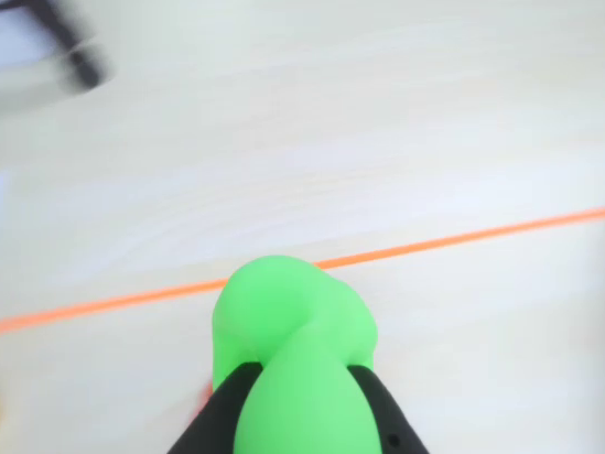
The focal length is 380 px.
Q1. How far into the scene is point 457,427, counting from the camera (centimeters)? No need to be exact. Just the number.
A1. 23

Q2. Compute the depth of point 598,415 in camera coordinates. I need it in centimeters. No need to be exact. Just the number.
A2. 23

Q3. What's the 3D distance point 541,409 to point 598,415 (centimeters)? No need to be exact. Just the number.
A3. 3

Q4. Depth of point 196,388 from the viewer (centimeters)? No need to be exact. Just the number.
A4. 26

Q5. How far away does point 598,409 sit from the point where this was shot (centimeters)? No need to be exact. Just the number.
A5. 24

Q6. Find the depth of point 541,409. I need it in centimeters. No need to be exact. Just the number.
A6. 24

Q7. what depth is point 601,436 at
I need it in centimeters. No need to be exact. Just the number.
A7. 23

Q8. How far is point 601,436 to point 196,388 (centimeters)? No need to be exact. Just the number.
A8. 26

